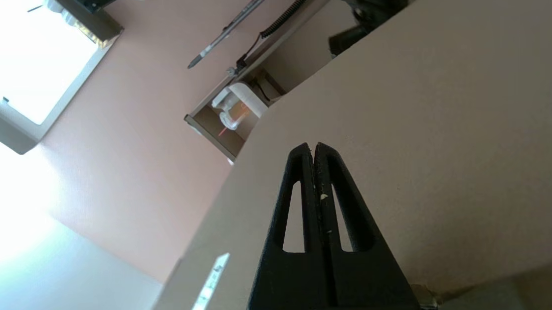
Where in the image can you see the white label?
(210,285)

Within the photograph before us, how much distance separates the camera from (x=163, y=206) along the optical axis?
1.848 metres

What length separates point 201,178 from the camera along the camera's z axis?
5.692ft

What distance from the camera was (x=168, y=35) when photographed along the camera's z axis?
55.48 inches

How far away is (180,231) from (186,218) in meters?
0.113

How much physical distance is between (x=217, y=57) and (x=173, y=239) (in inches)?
45.13

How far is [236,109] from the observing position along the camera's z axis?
4.638 ft

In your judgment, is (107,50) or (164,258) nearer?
(107,50)

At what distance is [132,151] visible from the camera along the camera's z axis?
5.589 ft

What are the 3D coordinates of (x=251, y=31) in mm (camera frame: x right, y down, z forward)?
(-101, -506, 1330)

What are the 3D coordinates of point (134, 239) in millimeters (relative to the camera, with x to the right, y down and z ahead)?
(-865, 518, 1976)

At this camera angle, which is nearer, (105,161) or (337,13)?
(337,13)

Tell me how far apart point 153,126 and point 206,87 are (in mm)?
360

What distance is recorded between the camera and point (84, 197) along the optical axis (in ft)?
6.120

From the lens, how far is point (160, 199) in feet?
5.997

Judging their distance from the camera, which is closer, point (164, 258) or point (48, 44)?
point (48, 44)

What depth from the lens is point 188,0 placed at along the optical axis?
4.357 feet

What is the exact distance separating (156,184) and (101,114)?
450 mm
